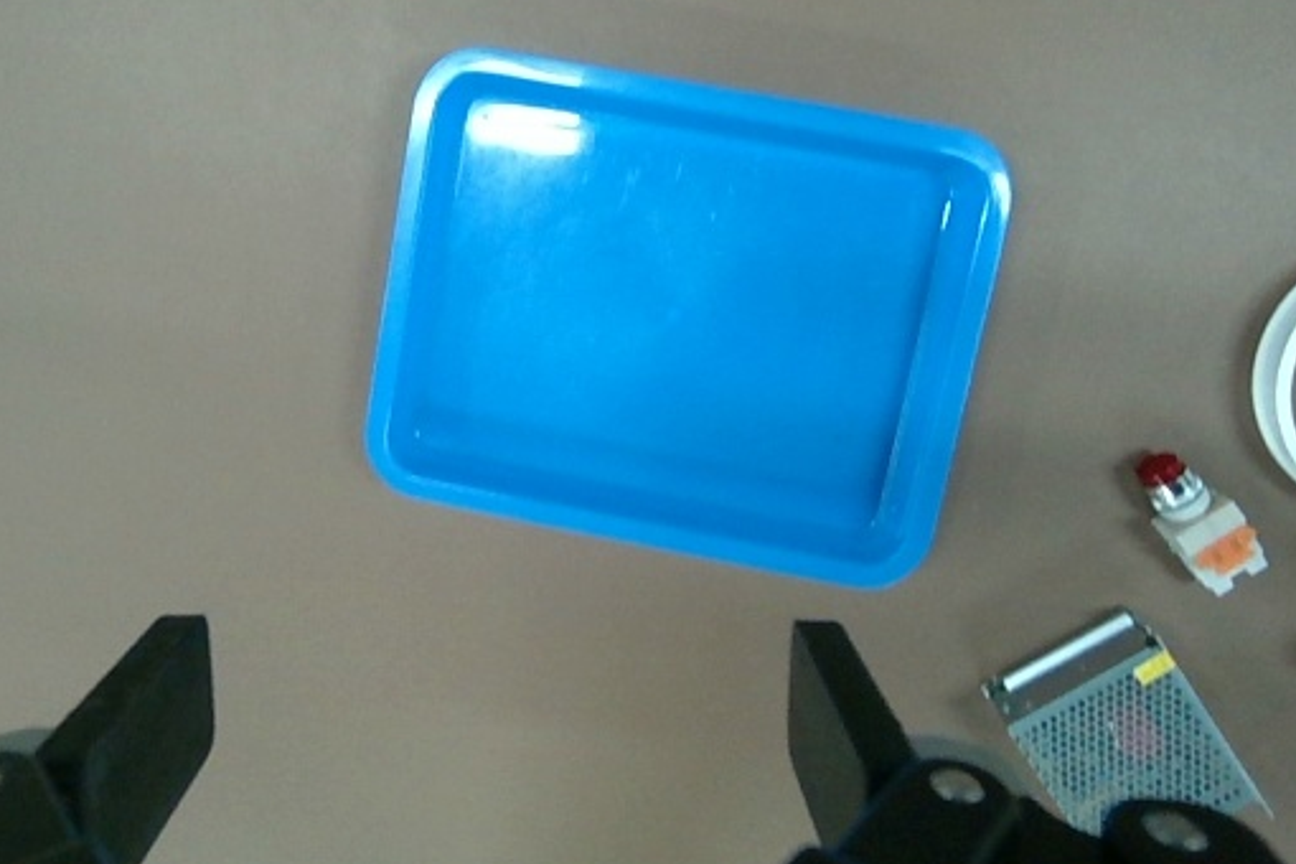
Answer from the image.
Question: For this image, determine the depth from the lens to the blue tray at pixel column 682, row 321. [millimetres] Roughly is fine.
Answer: Around 584 mm.

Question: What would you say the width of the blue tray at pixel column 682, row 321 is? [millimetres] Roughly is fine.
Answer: I'd say 334 mm.

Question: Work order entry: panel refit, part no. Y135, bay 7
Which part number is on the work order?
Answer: Part no. Y135

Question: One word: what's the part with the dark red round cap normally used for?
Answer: Switching

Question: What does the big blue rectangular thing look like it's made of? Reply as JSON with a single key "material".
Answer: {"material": "plastic"}

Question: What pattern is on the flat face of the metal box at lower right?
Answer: Grid of small round holes

